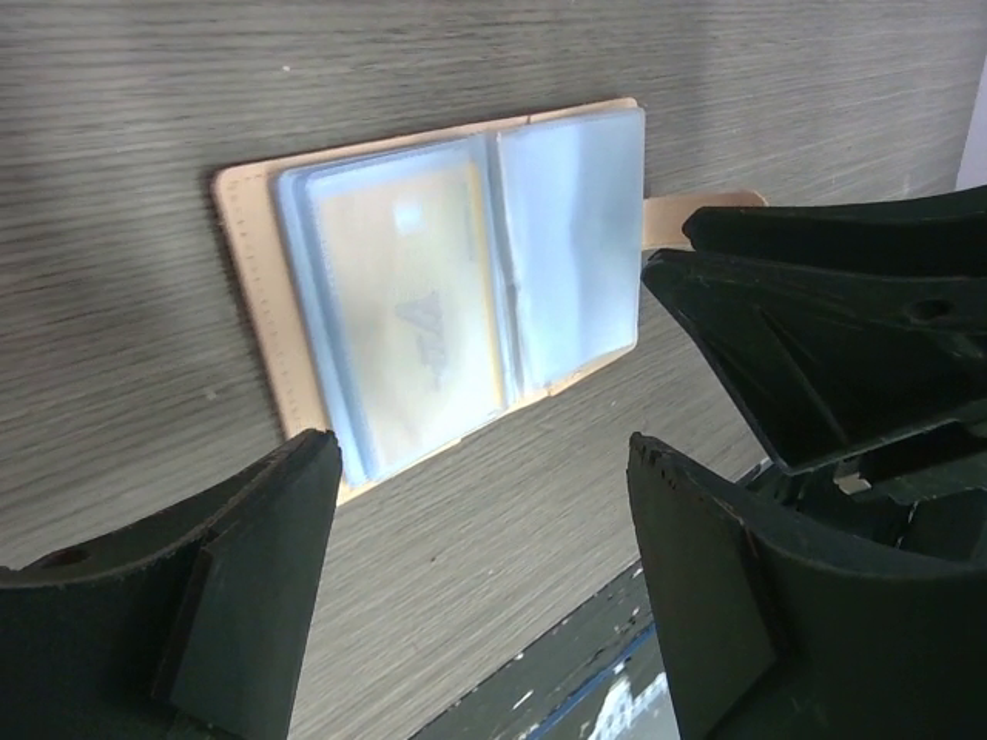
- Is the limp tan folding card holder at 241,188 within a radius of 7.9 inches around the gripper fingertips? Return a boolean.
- True
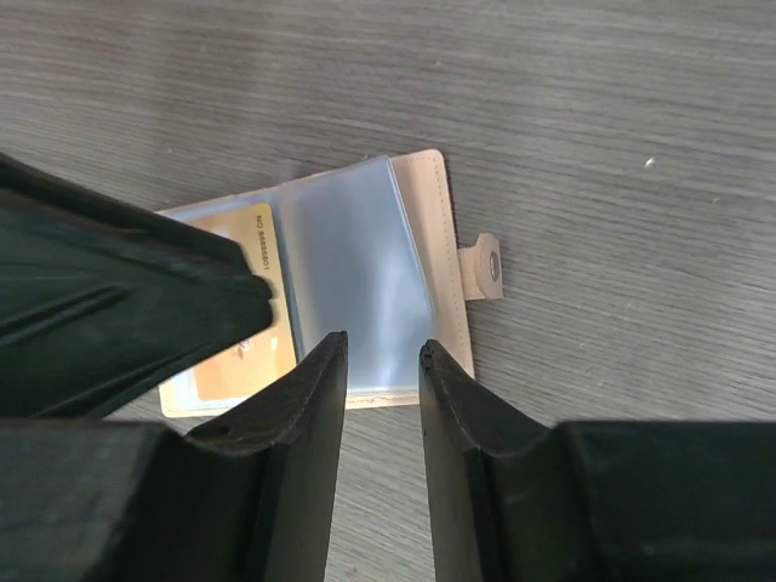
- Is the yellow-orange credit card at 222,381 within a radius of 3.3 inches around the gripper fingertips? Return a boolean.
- False
